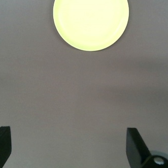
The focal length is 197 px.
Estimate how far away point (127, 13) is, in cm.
48.6
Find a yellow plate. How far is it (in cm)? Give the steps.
Pixel: (91, 12)
Endpoints: (52, 12), (128, 12)
Size in the image = 128 - 52 = 76 px
Actual size ≈ 18.7 cm
Depth = focal length * actual size / size in the image = 197 * 18.7 / 76 = 48.5 cm
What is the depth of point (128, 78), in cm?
53.0
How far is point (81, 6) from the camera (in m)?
0.490
